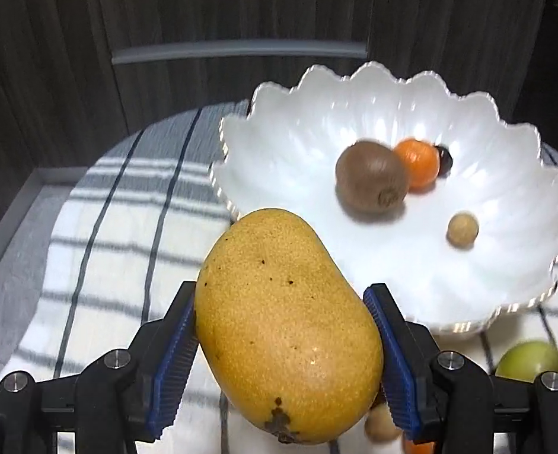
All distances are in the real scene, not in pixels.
Input: What is the direct line distance between the spot at pixel (458, 27) and the spot at pixel (317, 272)? A rough figure will do.
Output: approx. 80cm
Input: Could you estimate how far the spot at pixel (193, 391) is from the camera? A rough figure will do.
Output: approx. 20cm
Input: What's the distance to the spot at pixel (294, 400) from the camera position? A rough figure will do.
Output: approx. 8cm
Input: Pick the farther one: the spot at pixel (458, 27) or the spot at pixel (529, 314).
Output: the spot at pixel (458, 27)
Input: Distance of the spot at pixel (419, 200) from the lens? A rough figure will do.
Output: approx. 30cm
Input: What is the distance between the camera and the spot at pixel (317, 272)? A rough figure will do.
Output: approx. 10cm
